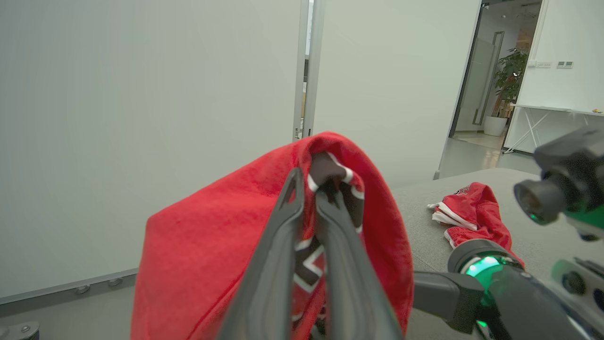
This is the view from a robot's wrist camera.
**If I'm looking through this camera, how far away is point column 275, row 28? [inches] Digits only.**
27.6

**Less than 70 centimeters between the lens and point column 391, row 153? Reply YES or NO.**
NO

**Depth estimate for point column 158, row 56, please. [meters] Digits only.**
0.572

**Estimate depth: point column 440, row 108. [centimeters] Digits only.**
126.0

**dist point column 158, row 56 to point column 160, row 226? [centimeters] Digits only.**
61.6

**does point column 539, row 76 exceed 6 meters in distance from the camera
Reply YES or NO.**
NO

